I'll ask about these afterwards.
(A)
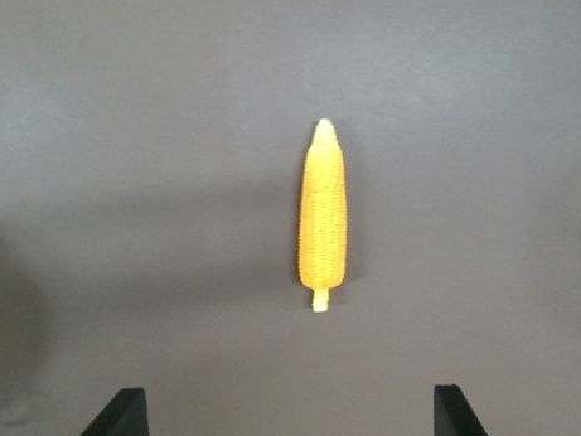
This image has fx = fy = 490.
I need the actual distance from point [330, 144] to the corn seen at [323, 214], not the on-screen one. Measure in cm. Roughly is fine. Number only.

7

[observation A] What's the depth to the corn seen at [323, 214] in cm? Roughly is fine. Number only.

51

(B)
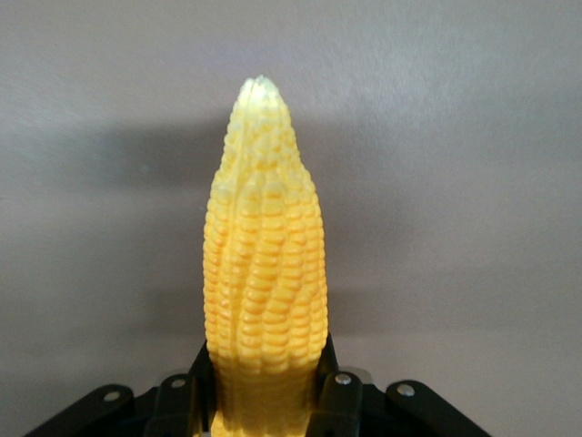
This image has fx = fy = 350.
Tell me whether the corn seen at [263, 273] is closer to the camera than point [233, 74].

yes

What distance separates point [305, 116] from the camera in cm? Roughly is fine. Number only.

17

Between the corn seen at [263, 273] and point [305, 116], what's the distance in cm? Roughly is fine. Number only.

9

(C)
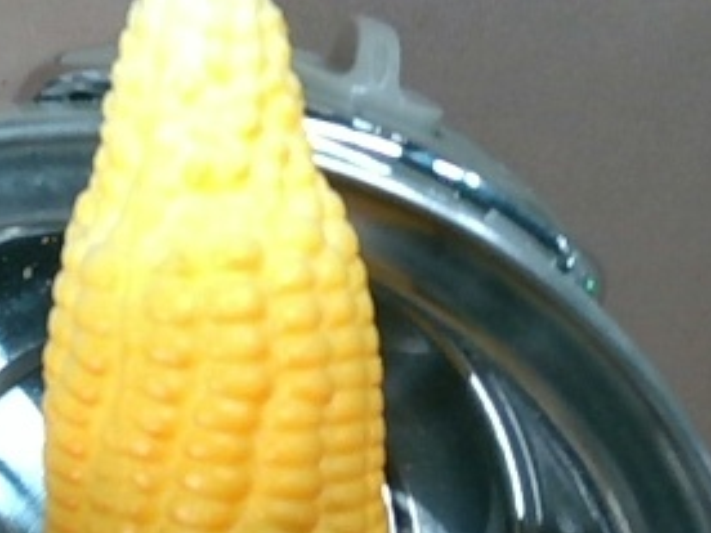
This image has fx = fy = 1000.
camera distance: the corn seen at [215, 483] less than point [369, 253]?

yes

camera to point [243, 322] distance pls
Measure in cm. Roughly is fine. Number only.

11

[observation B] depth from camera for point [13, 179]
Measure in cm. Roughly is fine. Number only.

18

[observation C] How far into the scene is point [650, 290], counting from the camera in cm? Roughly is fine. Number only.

30

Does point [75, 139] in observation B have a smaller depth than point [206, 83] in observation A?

yes

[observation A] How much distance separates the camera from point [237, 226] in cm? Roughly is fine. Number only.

56

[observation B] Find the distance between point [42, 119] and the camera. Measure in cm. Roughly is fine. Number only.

17

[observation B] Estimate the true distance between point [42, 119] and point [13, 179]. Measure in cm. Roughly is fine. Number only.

4

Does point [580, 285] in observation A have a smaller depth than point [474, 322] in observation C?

no

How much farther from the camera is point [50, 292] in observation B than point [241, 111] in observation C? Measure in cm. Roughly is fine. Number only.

9

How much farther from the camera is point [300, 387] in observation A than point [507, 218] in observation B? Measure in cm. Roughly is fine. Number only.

42

